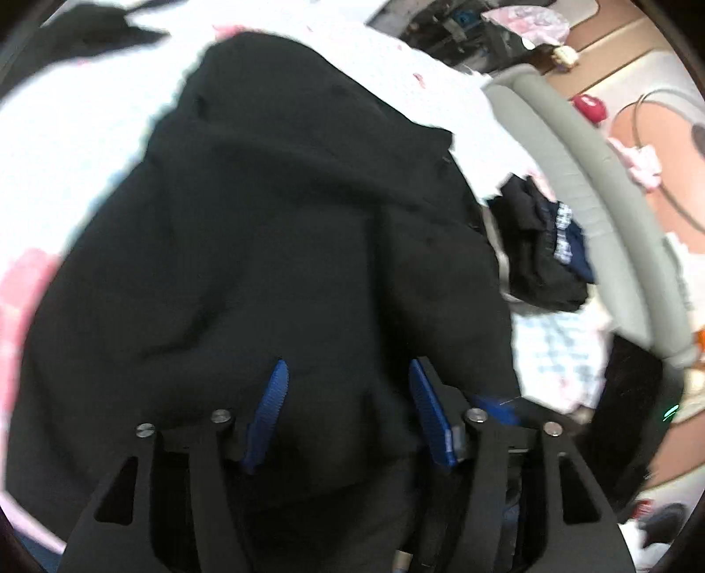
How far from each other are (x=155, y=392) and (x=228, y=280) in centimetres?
8.5

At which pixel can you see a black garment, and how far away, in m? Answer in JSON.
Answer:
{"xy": [273, 229], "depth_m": 0.184}

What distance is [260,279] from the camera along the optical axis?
175 millimetres

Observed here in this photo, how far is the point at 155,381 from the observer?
0.12 metres

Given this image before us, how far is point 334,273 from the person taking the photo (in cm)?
19.6

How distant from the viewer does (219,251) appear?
0.17 metres

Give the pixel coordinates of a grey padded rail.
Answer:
(586, 176)

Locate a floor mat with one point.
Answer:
(652, 132)

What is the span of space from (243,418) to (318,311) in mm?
110

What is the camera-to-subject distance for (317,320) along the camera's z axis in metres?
0.18

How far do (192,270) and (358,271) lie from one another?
117 millimetres

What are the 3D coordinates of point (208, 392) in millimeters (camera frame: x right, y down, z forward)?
(-76, 55, 129)

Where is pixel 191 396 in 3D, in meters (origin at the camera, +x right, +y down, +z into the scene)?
(-0.086, 0.057, 0.124)

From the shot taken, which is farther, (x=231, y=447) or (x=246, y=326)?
(x=246, y=326)

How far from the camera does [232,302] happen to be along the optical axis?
162 millimetres

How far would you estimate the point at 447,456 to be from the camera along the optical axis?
68 millimetres

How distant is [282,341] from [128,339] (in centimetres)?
10.1

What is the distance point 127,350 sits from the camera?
0.399 ft

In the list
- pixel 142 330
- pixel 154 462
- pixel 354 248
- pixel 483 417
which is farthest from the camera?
pixel 354 248

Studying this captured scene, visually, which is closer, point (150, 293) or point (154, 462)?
point (154, 462)
